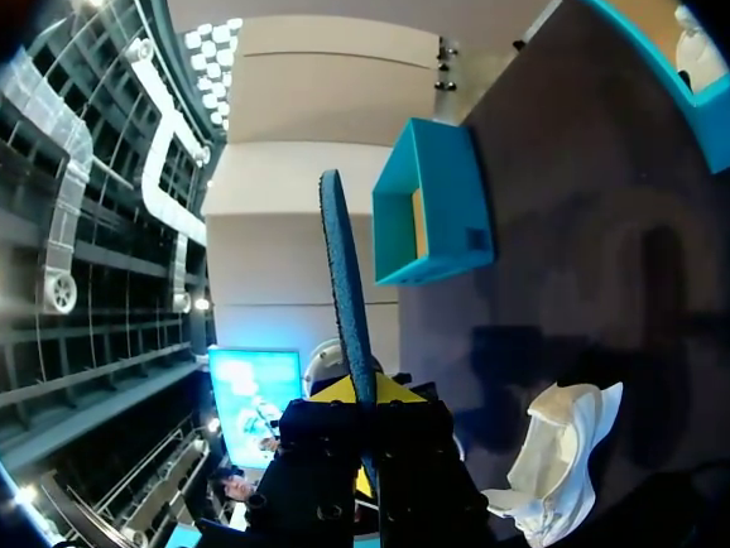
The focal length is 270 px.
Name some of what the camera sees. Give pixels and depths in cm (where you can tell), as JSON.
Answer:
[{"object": "insole", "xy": [344, 270]}, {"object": "shoe", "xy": [552, 460], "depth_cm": 22.0}]

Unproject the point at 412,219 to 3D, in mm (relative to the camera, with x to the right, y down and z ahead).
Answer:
(150, -175, 824)

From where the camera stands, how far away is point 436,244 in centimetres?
42.3

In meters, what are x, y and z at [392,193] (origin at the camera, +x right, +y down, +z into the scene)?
(0.086, -0.256, 0.819)

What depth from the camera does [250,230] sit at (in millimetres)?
1651

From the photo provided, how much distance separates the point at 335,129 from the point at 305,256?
108.8 cm

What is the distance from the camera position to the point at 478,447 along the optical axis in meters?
0.443

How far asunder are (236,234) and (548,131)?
1775 millimetres

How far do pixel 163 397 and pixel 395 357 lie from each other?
19.679 ft

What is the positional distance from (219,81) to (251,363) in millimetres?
6009

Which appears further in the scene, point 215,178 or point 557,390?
point 215,178

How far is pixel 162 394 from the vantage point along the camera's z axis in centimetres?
436.0

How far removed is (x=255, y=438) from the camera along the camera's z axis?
1559 mm

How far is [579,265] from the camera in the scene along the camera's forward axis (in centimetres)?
26.3

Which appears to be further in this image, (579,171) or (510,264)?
(510,264)

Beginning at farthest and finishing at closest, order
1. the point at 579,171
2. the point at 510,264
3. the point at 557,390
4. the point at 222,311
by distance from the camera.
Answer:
the point at 222,311 > the point at 510,264 > the point at 579,171 > the point at 557,390

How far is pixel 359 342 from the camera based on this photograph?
0.094 meters

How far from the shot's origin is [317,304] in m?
1.978
